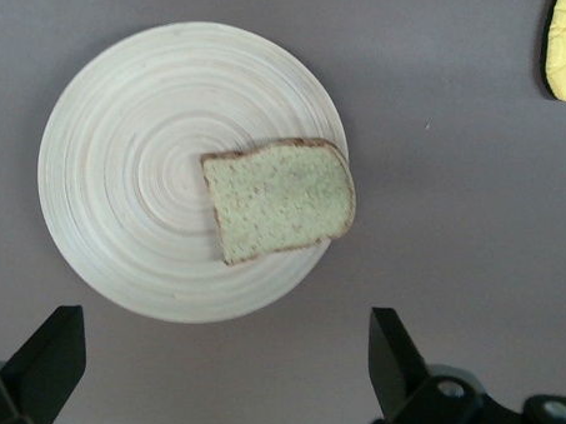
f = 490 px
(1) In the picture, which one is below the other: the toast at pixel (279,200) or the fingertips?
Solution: The fingertips
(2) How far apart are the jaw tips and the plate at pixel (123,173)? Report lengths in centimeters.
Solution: 34.2
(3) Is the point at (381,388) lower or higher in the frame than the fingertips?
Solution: Lower
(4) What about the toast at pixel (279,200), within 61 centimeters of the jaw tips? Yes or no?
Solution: Yes
